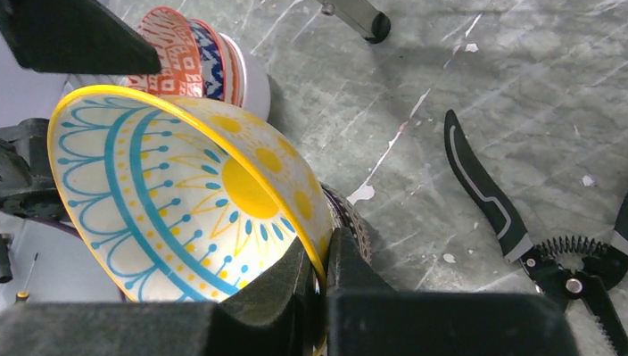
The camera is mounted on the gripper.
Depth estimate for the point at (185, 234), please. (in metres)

roughly 0.188 metres

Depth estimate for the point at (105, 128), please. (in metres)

roughly 0.153 metres

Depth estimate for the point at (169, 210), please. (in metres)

roughly 0.186 metres

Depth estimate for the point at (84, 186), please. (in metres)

roughly 0.166 metres

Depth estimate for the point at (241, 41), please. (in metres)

roughly 0.398 metres

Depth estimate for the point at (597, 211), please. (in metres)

roughly 0.204 metres

